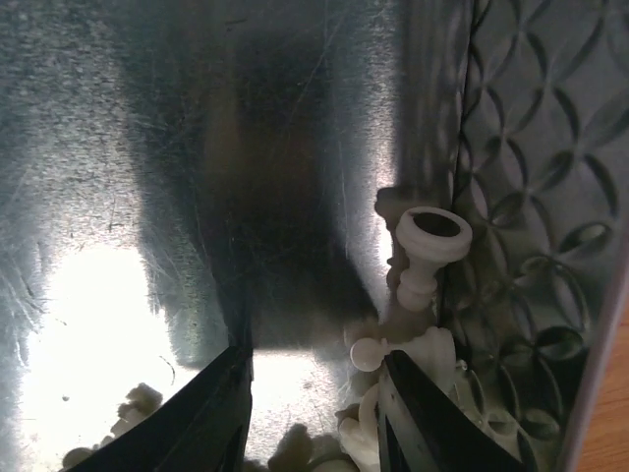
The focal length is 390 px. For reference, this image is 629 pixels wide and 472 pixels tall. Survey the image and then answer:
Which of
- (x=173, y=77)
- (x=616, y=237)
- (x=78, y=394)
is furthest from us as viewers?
(x=78, y=394)

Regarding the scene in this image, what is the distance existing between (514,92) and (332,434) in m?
0.10

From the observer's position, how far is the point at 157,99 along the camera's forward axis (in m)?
0.08

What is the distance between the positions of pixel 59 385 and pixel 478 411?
10.3 cm

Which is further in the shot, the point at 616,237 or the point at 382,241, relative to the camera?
the point at 382,241

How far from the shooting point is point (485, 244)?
8.1 cm

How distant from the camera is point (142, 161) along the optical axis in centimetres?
7.9

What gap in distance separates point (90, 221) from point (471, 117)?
0.09 meters

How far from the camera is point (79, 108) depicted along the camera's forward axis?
7.4 centimetres

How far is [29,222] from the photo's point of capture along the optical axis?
0.08m

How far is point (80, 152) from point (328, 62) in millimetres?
54

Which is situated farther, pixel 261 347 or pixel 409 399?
pixel 261 347

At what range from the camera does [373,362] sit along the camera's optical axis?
0.10m

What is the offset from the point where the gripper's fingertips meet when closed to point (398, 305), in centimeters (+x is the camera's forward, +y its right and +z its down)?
(0.6, 2.1, -1.4)

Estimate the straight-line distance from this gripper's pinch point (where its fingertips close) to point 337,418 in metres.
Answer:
0.03

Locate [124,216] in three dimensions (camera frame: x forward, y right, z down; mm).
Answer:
(83, -41, -4)

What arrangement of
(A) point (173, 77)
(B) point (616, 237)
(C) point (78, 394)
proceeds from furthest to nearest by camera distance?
(C) point (78, 394)
(A) point (173, 77)
(B) point (616, 237)

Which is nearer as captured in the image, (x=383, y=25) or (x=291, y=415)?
(x=383, y=25)

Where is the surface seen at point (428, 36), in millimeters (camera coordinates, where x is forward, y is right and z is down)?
(79, 24, -41)

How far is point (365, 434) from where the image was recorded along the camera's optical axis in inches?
4.05

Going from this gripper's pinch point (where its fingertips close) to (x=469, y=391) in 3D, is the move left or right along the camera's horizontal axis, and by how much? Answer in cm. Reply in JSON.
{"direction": "right", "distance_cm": 3.6}

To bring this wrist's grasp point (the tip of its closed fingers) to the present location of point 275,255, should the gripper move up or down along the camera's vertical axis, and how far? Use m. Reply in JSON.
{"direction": "up", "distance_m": 0.028}

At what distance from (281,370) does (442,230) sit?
5.6cm

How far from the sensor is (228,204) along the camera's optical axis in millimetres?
85

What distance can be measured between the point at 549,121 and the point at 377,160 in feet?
0.11

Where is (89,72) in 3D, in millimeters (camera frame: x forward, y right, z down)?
(72, -43, -31)

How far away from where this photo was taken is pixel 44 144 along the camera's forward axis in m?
0.07
